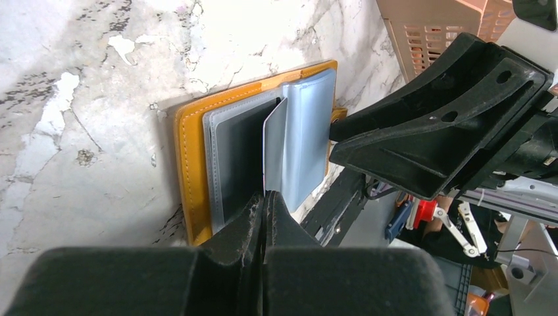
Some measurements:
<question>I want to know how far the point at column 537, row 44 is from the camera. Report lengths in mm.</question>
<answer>I'd estimate 174 millimetres.</answer>
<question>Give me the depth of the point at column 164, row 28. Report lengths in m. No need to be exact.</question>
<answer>Close to 0.10 metres.</answer>
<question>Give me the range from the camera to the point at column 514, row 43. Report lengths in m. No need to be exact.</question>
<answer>Maybe 0.19 metres.</answer>
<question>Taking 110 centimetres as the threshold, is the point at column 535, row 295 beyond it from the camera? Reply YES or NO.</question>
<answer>NO</answer>
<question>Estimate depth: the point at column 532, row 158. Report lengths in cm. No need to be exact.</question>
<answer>The depth is 19 centimetres.</answer>
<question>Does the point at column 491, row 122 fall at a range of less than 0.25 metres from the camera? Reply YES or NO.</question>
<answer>YES</answer>
